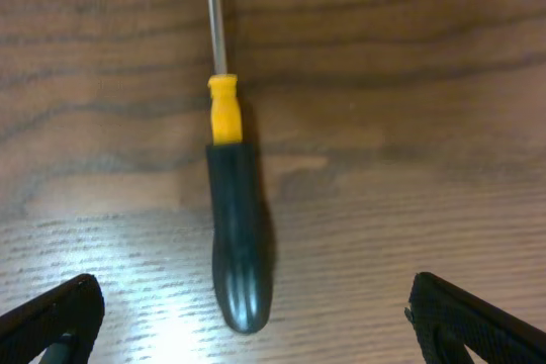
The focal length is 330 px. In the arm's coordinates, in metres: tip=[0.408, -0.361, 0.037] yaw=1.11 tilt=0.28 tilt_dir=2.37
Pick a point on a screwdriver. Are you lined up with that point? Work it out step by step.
Screwdriver: at (240, 244)
Where the gripper would land: (243, 261)
Error right in the image ≈ -0.001 m
Error up in the image ≈ 0.007 m
Image right, in the arm's axes = (cos(yaw), sin(yaw)) = (cos(1.11), sin(1.11)) = (0.445, 0.896)
Image up, in the arm's axes = (-sin(yaw), cos(yaw)) = (-0.896, 0.445)
Move = error right · image right + error up · image up = -0.001 · (0.445, 0.896) + 0.007 · (-0.896, 0.445) = (-0.007, 0.002) m
New position = tip + move = (0.408, -0.361) + (-0.007, 0.002) = (0.401, -0.359) m
Length of the move = √((-0.007)² + 0.002²) = 0.007 m
Lined up (within 0.02 m)? 0.007 < 0.02, so yes
